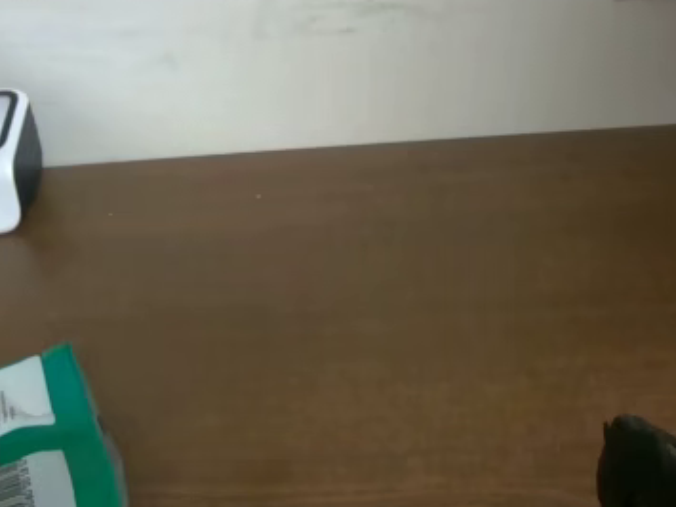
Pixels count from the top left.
hand-cam up/down offset from the gripper axis to the green package at pixel (59, 492): 15.1 cm down
the green package at pixel (59, 492) lateral offset from the fingertips: 9.8 cm to the left
the green package at pixel (59, 492) depth value: 27.2 cm
